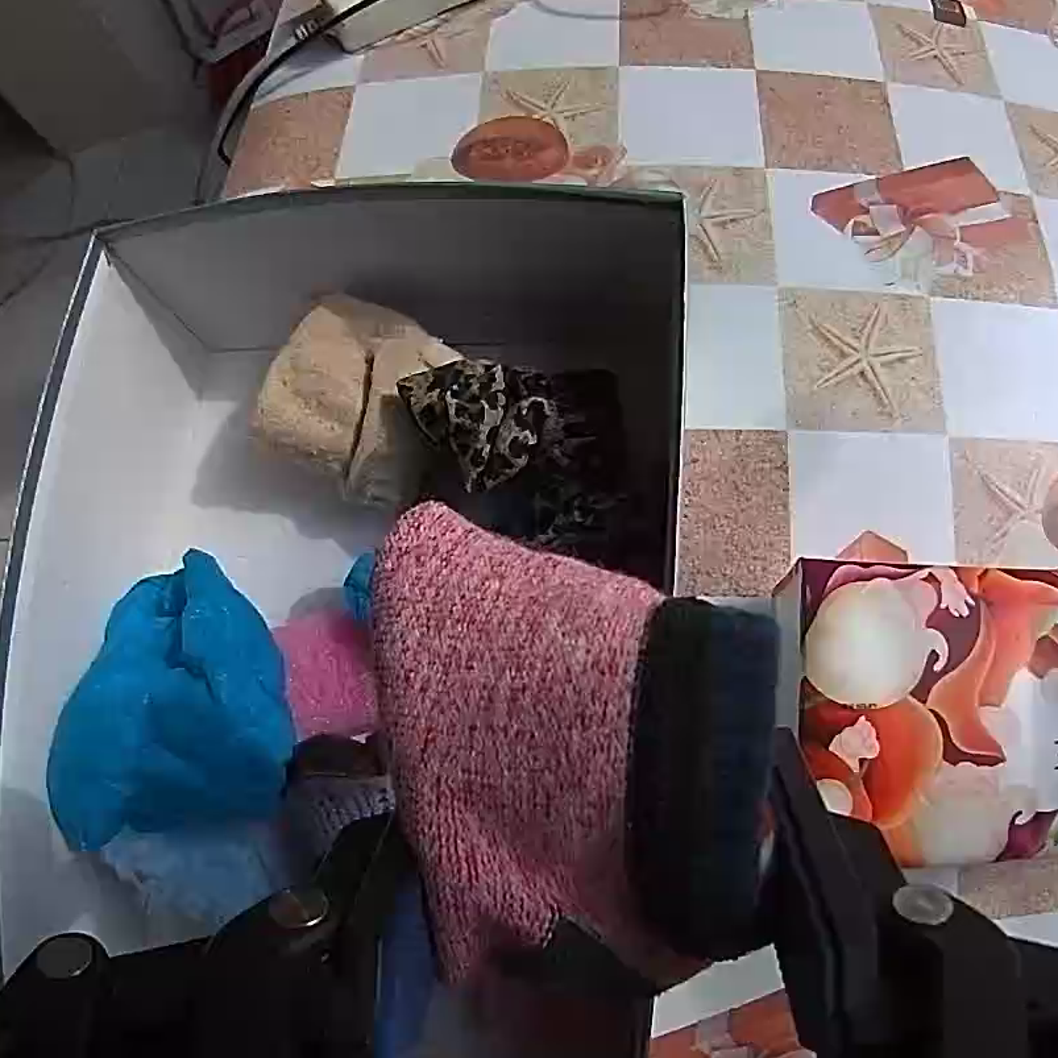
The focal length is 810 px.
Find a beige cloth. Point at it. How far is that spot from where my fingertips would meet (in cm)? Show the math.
Where the fingertips would meet: pixel (605, 759), depth: about 13.1 cm
Beige cloth: pixel (331, 407), depth: about 26.3 cm
Ahead = object depth - fingertip depth = 26.3 - 13.1 = 13.2 cm
Right of the fingertips: about -9.4 cm
Down from the fingertips: about -8.3 cm
Total distance = sqrt(ahead^2 + right^2 + down^2) = sqrt(13.2^2 + (-9.4)^2 + (-8.3)^2) = 18.2 cm
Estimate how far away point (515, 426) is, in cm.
24.0
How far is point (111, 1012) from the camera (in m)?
0.062
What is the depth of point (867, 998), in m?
0.069
